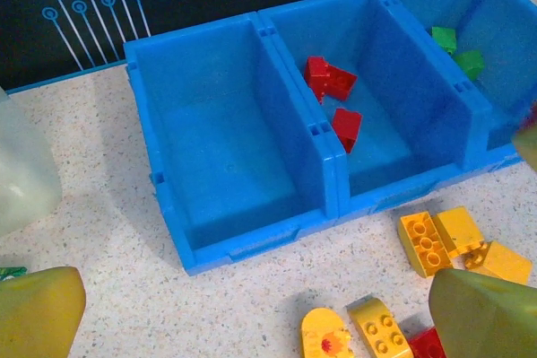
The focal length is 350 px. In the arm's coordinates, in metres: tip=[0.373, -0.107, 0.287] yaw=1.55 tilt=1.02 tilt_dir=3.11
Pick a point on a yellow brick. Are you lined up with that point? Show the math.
Yellow brick: at (376, 326)
Spot straight below the gripper: (251, 347)
Gap right in the picture ≈ 0.115 m
Gap up in the picture ≈ 0.018 m
Picture right, in the arm's axes = (cos(yaw), sin(yaw)) = (cos(1.55), sin(1.55)) = (0.021, 1.000)
Picture up, in the arm's axes = (-sin(yaw), cos(yaw)) = (-1.000, 0.021)
Move = gap right * picture right + gap up * picture up = 0.115 * (0.021, 1.000) + 0.018 * (-1.000, 0.021) = (-0.016, 0.115) m
Goal = tip + move = (0.373, -0.107) + (-0.016, 0.115) = (0.357, 0.008) m
Distance to move = sqrt((-0.016)^2 + 0.115^2) = 0.116 m
Lined up (within 0.02 m)? 0.116 >= 0.02, so no
